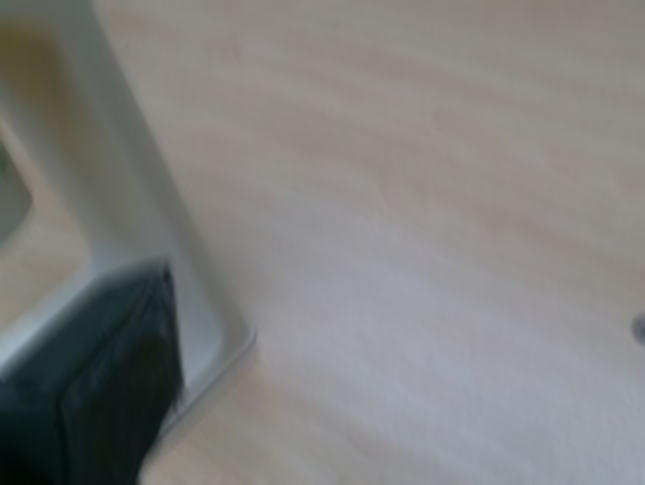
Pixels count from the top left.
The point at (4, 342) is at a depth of 30.1 cm.
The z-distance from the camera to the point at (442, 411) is 24.4 cm.
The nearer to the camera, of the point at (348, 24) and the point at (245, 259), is the point at (245, 259).
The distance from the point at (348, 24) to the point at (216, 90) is 11.4 cm.
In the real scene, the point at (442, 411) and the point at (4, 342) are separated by 20.6 cm, point to point.
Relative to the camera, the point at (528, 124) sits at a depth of 35.4 cm.
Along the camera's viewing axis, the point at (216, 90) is 44.4 cm out.
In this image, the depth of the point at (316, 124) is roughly 39.3 cm.
